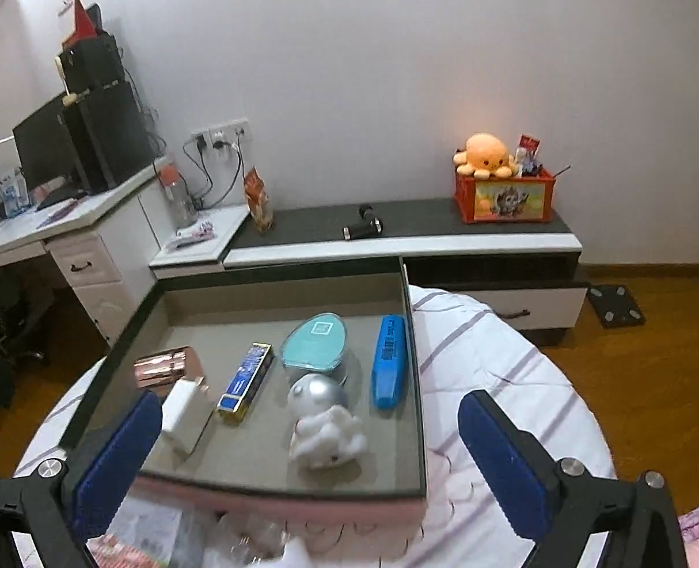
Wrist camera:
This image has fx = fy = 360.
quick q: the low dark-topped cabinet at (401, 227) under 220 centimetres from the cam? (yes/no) Yes
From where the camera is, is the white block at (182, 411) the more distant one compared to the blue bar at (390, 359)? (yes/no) No
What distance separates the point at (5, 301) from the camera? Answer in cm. 118 centimetres
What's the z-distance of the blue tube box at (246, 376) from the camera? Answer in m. 0.30 metres
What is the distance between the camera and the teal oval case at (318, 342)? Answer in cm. 30 centimetres
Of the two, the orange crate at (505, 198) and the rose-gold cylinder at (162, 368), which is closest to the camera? The rose-gold cylinder
